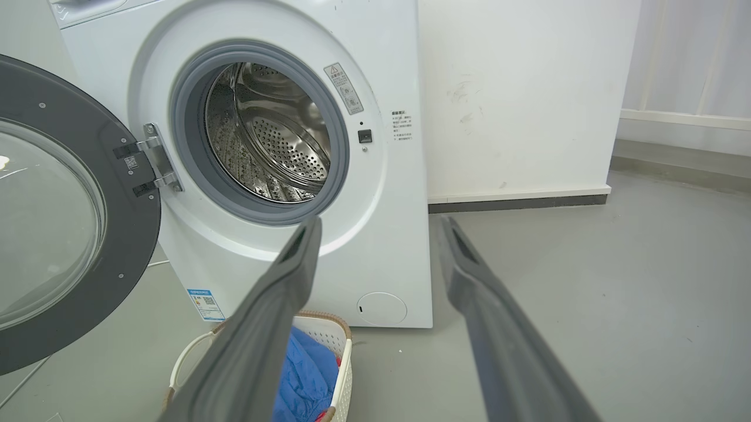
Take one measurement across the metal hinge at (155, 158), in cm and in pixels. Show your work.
Real size ≈ 11.5 cm
Endpoints: (143, 128), (167, 186)
Size in the image = sqrt((167 - 143)^2 + (186 - 128)^2) = 63 px
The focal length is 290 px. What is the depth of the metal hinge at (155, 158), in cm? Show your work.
Depth = focal length * real size / size in the image = 290 * 11.5 / 63 = 52.9 cm
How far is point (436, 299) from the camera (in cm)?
77.3
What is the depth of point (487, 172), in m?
1.071
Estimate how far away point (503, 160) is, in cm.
104.2
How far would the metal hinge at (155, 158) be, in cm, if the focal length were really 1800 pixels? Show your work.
Depth = focal length * real size / size in the image = 1800 * 11.5 / 63 = 328.6 cm
